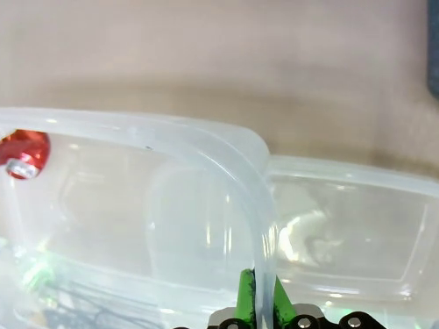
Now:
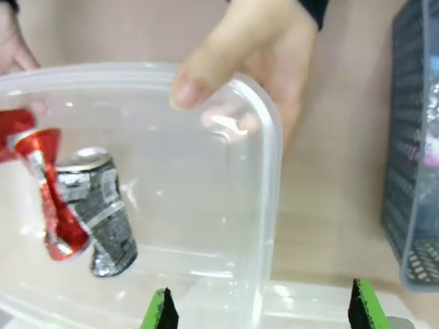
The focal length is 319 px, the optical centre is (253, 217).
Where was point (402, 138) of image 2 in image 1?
out of view
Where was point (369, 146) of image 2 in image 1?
out of view
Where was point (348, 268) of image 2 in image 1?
[391, 143]
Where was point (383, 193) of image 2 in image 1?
[427, 48]
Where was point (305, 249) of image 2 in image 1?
[336, 114]
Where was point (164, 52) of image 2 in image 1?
out of view
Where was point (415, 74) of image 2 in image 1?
out of view
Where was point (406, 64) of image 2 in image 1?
out of view
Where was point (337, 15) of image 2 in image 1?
out of view
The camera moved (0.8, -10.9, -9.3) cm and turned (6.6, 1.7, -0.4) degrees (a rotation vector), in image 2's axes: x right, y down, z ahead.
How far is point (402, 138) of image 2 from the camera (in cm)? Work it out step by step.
Match in image 1: out of view, so can't triangulate
Estimated depth ≈ 29.2 cm
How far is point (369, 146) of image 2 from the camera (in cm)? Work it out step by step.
Match in image 1: out of view, so can't triangulate
Estimated depth ≈ 35.4 cm
